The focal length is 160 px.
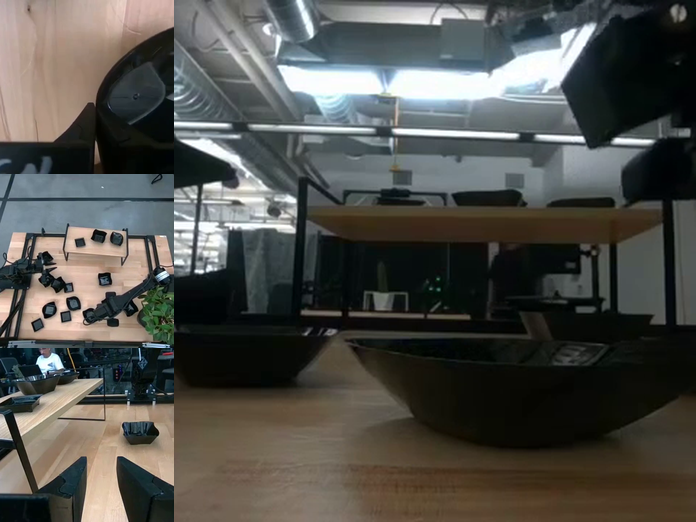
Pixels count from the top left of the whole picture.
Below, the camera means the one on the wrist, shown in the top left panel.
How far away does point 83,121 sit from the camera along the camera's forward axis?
78 mm

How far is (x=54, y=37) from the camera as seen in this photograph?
0.368 ft

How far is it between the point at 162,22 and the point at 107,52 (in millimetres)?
43

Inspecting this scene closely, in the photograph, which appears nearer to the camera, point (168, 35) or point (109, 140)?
point (109, 140)

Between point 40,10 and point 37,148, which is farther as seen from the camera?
point 40,10

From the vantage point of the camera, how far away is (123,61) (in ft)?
0.336

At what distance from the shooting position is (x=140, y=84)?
10.4 centimetres

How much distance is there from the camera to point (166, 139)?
115 millimetres

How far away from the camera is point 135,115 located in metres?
0.108

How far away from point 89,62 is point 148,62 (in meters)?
0.042

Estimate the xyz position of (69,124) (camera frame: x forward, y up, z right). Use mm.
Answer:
(146, -35, -16)

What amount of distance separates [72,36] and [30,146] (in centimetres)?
9.2

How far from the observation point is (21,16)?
0.105 meters

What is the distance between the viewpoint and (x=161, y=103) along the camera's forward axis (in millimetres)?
108

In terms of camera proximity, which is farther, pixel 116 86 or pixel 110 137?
pixel 116 86

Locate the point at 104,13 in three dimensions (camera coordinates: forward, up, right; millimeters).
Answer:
(107, 50, 12)

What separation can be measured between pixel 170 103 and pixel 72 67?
0.074 m

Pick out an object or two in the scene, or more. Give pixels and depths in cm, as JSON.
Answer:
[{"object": "leaf-shaped plate", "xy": [158, 96], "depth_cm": 10.6}]
